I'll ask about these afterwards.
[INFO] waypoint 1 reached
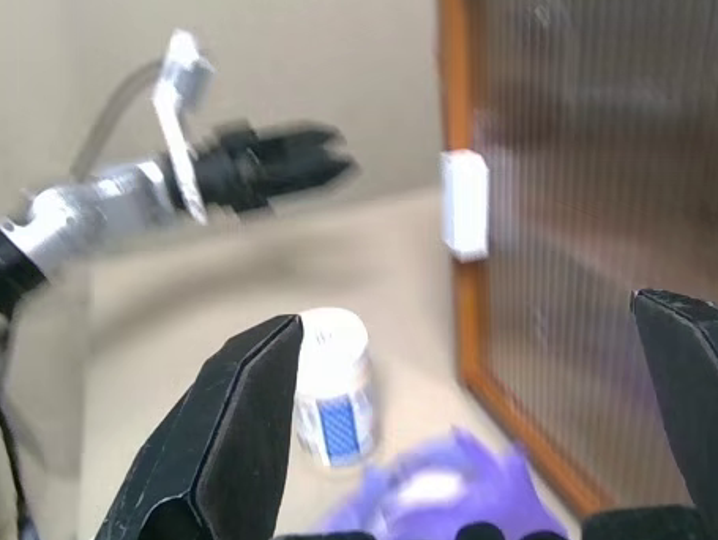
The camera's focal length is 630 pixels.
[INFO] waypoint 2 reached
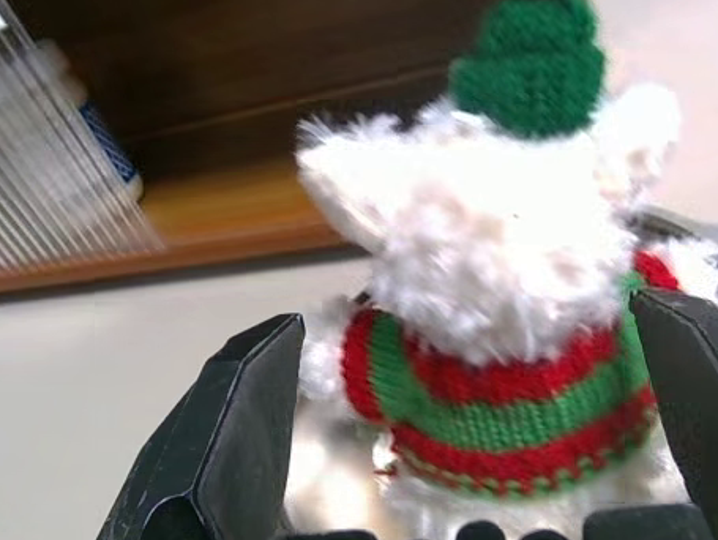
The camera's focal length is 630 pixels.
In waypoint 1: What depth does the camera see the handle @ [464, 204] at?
~358 mm
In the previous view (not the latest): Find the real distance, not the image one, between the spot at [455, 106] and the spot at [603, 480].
~219 mm
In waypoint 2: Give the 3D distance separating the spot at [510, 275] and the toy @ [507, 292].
~3 mm
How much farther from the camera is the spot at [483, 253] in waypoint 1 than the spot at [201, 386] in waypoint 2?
288 mm
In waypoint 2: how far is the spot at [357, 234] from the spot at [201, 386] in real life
~47 mm
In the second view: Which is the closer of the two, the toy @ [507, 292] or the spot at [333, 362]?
the toy @ [507, 292]
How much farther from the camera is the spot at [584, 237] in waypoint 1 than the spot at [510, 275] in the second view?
174 mm
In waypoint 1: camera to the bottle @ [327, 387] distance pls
~355 mm
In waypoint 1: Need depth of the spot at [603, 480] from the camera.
~311 mm
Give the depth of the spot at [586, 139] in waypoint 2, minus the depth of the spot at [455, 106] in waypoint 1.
-232 mm
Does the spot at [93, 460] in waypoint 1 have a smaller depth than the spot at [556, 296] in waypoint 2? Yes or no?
no
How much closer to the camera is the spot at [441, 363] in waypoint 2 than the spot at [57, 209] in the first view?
312 mm
